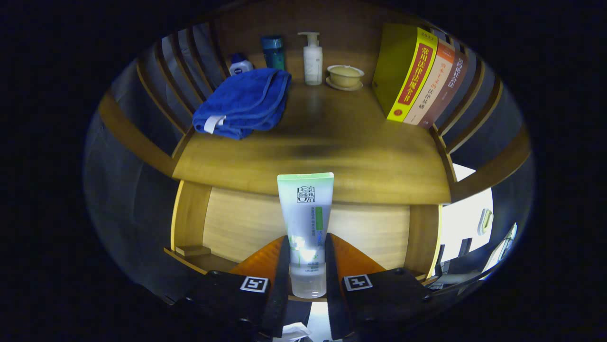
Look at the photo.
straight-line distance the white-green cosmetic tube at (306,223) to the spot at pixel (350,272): 5.8 centimeters.
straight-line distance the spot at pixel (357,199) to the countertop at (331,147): 9.4 centimeters.
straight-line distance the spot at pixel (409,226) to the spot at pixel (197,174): 44.5 centimeters.
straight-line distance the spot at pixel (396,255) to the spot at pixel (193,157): 48.0 centimeters.
